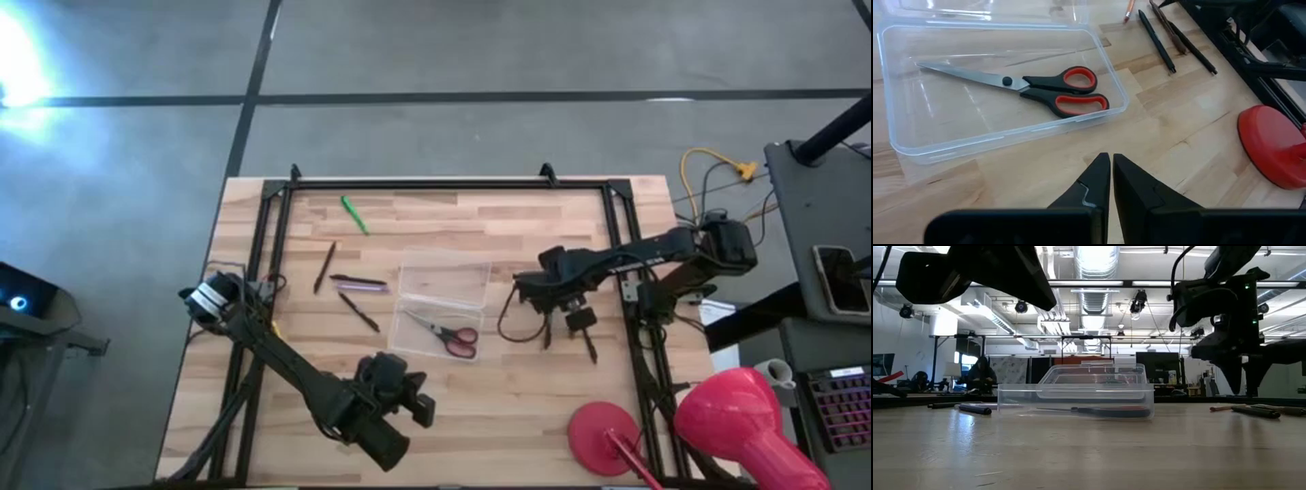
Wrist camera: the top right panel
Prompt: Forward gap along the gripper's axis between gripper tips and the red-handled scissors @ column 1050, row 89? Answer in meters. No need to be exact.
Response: 0.16 meters

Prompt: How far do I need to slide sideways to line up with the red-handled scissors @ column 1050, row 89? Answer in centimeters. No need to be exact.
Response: left: 6 centimeters

